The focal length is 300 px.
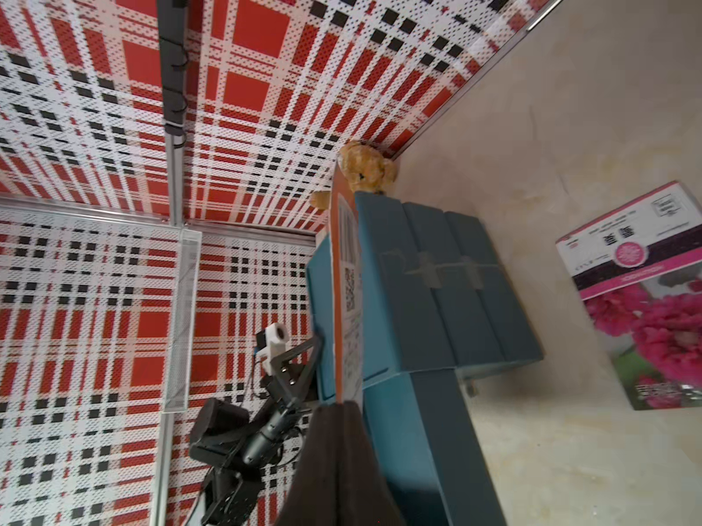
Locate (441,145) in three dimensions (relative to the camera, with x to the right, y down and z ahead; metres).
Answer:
(0.169, -0.208, 0.568)

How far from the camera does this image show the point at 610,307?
0.33 meters

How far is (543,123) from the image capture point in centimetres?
40.5

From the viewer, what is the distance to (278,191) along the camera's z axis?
2.681 ft

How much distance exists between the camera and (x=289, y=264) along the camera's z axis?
1068mm

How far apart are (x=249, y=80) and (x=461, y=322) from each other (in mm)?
480

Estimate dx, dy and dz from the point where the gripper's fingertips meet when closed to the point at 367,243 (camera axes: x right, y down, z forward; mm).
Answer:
(24, -69, 233)

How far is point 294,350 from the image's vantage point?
0.42 meters

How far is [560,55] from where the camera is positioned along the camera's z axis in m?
0.40

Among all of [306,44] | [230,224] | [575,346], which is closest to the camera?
[575,346]

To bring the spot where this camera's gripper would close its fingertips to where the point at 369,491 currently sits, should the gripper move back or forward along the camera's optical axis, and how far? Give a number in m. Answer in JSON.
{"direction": "back", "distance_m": 0.034}

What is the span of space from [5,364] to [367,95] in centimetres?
97.6

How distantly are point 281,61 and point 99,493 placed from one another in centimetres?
96.0

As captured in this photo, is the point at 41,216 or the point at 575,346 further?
the point at 41,216

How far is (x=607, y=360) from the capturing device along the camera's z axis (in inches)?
12.85

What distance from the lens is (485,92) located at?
49.3 centimetres

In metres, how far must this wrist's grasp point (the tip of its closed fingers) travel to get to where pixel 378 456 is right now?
0.36

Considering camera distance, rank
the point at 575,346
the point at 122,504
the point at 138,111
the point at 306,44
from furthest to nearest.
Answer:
the point at 122,504
the point at 138,111
the point at 306,44
the point at 575,346

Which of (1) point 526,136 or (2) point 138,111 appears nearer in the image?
(1) point 526,136

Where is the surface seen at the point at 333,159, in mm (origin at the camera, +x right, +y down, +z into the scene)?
(-45, -237, 720)

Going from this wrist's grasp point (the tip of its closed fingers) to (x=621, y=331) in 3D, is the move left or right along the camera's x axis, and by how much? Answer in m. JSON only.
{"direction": "right", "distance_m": 0.277}

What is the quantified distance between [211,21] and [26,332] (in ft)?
2.63

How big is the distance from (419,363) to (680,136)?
315 mm

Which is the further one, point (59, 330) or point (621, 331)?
point (59, 330)

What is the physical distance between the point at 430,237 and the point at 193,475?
84.8cm

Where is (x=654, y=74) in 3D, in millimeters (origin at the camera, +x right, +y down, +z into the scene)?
(304, -178, 314)

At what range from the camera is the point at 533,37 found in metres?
0.43
